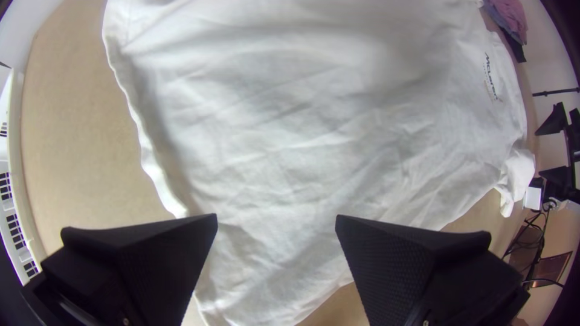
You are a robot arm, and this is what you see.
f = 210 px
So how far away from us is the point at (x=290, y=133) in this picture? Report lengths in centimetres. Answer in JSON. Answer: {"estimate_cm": 15.3}
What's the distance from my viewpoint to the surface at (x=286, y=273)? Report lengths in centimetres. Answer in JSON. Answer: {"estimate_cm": 16.0}
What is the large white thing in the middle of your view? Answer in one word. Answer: Cloth
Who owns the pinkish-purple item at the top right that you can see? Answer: I can't tell who owns it from a photo.
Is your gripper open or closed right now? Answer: It is open.
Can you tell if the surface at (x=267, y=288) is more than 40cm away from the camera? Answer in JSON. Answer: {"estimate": false}
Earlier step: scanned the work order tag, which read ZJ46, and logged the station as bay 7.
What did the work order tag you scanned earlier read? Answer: The work order tag read ZJ46.
